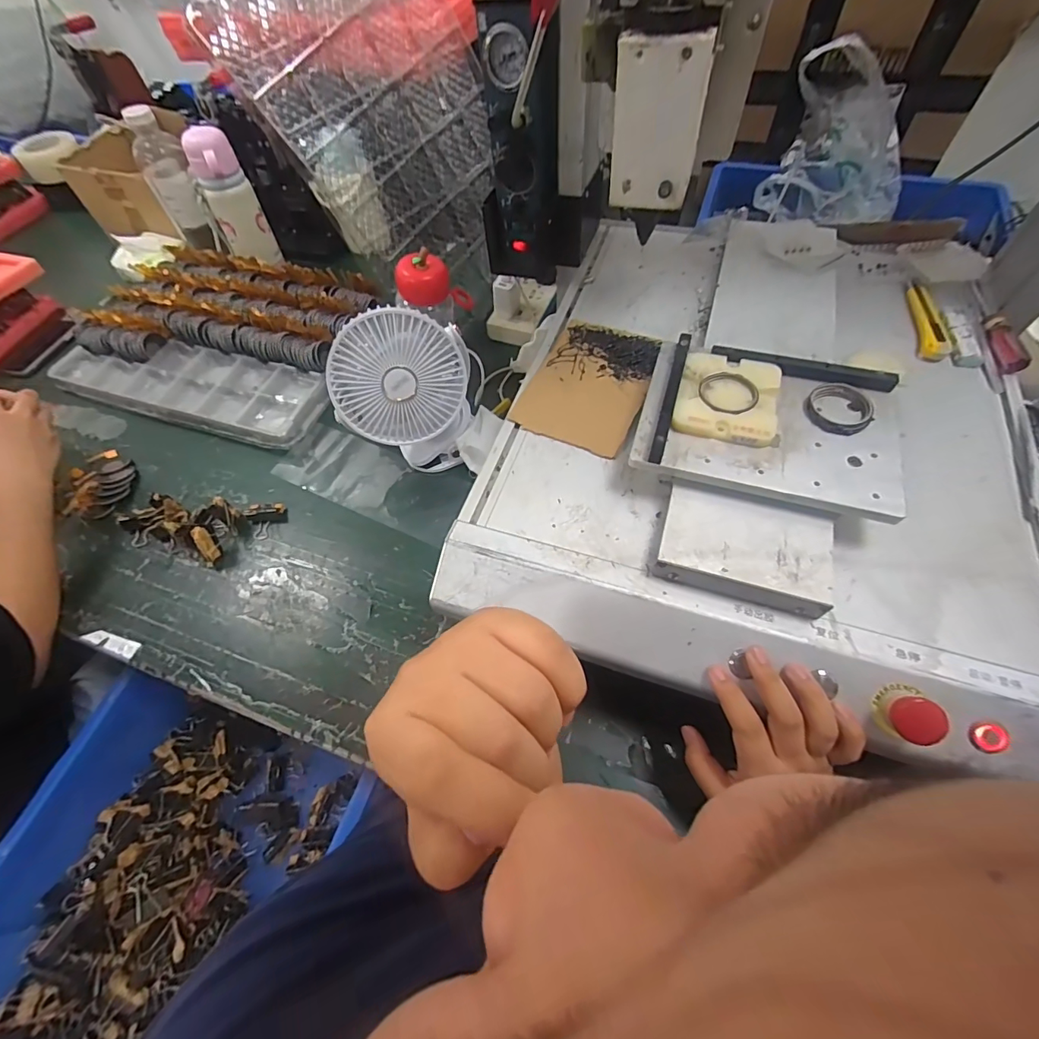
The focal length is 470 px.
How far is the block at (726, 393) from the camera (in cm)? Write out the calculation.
Edge pixels: (675, 400), (778, 418)
Actual size across the line of sight ≈ 8.8 cm
Apparent size = √((778 - 675)² + (418 - 400)²) = 105 px
Depth = focal length × actual size / apparent size = 470 × 8.8 / 105 = 39.4 cm
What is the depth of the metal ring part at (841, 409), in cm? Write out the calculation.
Edge pixels: (803, 409), (874, 409)
Actual size across the line of sight ≈ 5.7 cm
Apparent size = 874 - 803 = 71 px
Depth = focal length × actual size / apparent size = 470 × 5.7 / 71 = 37.7 cm
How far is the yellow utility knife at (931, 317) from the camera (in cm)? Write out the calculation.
Edge pixels: (915, 281), (932, 362)
Actual size across the line of sight ≈ 8.4 cm
Apparent size = √((932 - 915)² + (362 - 281)²) = 83 px
Depth = focal length × actual size / apparent size = 470 × 8.4 / 83 = 47.6 cm
